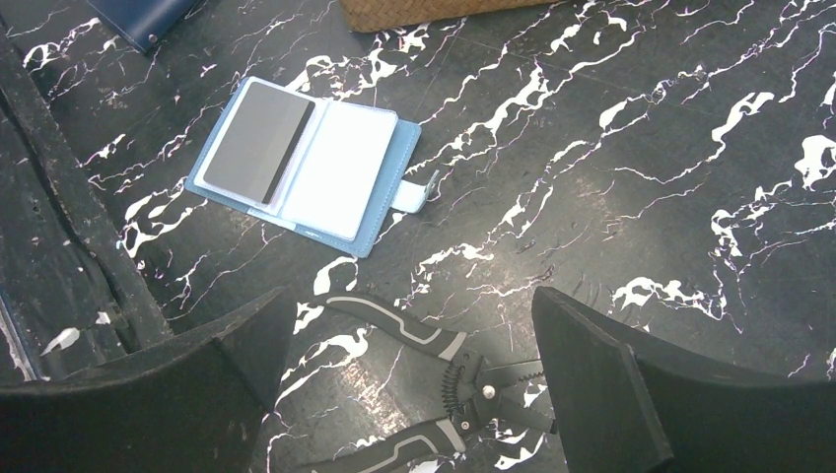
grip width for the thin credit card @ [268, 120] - 5 cm.
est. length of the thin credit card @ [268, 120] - 8 cm.
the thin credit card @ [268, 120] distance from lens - 32 cm.
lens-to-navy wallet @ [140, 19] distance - 36 cm.
